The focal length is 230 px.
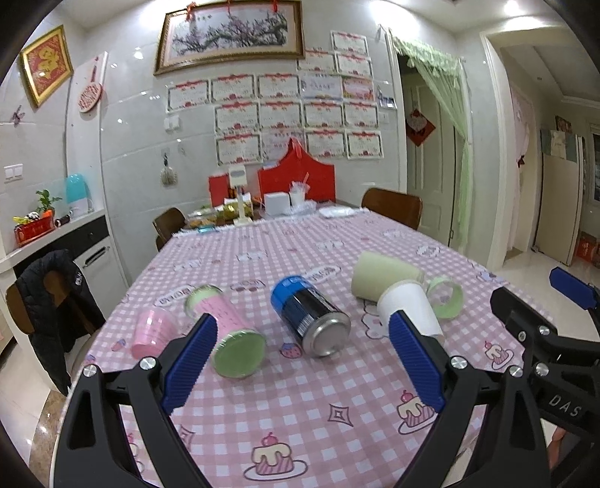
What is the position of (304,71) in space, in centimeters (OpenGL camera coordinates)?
(1.6, 114.1, -115.1)

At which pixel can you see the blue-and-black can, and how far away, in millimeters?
[309, 315], 251 millimeters

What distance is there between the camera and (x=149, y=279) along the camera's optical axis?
18.68 inches

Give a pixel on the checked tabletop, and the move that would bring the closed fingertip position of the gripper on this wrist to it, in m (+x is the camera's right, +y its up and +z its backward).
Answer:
(300, 413), offset (-0.001, -0.128, -0.060)

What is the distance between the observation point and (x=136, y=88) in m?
0.904

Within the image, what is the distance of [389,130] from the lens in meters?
1.414

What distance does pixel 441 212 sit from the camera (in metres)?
2.081

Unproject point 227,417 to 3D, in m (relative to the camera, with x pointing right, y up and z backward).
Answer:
(-0.077, -0.171, -0.184)

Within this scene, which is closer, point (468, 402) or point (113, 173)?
point (468, 402)

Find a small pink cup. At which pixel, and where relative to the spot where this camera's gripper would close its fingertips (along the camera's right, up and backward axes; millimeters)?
(152, 332), offset (-188, -68, -103)

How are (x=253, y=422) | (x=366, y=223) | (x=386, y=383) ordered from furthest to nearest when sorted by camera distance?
(x=366, y=223) → (x=386, y=383) → (x=253, y=422)

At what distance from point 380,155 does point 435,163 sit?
0.988m

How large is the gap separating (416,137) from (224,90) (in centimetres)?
194.1

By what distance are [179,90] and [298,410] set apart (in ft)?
5.209

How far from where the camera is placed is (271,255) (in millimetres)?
585

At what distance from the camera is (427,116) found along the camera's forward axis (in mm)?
1829

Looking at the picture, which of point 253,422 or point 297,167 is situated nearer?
point 253,422

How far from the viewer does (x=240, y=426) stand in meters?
0.175

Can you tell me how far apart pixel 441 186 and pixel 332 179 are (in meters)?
1.490

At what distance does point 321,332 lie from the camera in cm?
24.0
